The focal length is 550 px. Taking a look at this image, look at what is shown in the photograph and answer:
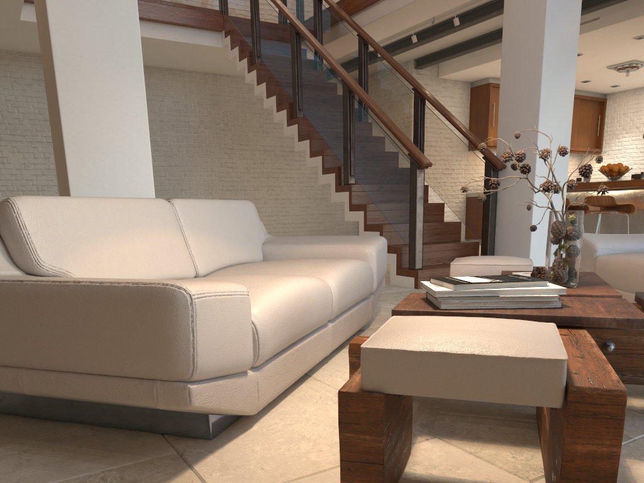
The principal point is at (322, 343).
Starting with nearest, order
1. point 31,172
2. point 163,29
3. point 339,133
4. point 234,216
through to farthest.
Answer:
point 234,216 < point 339,133 < point 163,29 < point 31,172

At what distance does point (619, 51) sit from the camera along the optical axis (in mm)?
7901

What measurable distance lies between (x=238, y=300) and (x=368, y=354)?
1.83ft

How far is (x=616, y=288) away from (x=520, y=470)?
184cm

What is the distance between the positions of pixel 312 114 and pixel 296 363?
4559 millimetres

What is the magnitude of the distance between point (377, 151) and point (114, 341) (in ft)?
13.6

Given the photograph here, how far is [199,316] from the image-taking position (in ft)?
4.51

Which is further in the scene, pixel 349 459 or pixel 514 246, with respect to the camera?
pixel 514 246

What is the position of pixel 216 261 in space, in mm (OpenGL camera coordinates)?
(-533, 417, -2773)

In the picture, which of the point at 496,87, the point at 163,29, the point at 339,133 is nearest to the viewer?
the point at 339,133

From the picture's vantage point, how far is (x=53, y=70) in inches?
109

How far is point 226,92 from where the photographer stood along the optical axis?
901 centimetres

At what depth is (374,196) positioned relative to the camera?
5.16 metres

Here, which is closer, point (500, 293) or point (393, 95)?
point (500, 293)

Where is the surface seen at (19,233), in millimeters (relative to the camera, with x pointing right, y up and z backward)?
(-967, 352, -1755)

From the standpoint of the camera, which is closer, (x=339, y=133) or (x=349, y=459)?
(x=349, y=459)

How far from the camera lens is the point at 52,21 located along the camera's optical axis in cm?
272

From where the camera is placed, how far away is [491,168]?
16.4 feet

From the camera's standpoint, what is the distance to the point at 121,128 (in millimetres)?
2970

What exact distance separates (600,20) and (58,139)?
691cm

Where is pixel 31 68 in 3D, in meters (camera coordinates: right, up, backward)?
(-4.01, 3.80, -7.57)

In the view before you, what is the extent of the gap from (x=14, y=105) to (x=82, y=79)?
590cm

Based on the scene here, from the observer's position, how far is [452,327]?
121cm
